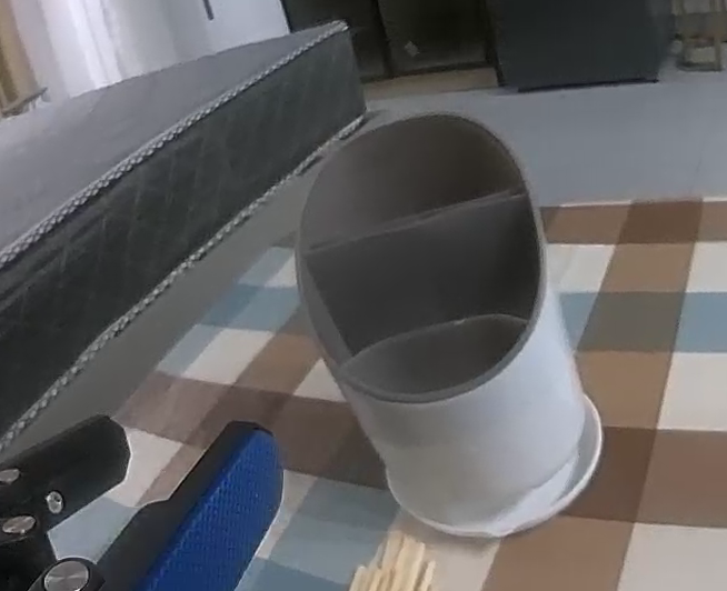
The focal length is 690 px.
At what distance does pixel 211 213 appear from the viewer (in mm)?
1031

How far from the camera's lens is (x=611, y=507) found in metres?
0.310

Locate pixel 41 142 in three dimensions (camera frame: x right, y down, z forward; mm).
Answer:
(-704, -292, 1324)

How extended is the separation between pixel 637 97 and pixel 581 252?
140.9 cm

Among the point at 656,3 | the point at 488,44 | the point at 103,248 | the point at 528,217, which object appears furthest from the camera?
the point at 488,44

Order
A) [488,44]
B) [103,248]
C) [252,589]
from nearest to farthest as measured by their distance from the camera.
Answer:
[252,589]
[103,248]
[488,44]

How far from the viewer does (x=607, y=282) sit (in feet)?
1.513

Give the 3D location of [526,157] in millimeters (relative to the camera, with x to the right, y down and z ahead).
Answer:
(385, -331, 1584)

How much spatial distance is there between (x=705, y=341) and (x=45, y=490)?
366 millimetres

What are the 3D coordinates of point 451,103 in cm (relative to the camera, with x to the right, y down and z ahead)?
(26.2, -59.4, 206.8)

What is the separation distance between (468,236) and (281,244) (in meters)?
0.417

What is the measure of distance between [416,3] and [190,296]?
59.42 inches

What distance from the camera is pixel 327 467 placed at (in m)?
0.411

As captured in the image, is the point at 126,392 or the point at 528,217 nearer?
the point at 528,217

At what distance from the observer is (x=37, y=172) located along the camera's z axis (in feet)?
3.508

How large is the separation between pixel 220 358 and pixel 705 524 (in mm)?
391

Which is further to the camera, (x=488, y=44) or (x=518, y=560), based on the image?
(x=488, y=44)

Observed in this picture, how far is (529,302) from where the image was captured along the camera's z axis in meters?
0.306

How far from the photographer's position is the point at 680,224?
488 millimetres

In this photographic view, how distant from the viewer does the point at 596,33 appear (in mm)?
1742

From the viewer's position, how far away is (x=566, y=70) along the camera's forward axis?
1855 mm

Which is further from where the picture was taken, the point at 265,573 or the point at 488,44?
the point at 488,44

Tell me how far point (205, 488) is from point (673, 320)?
1.229 feet
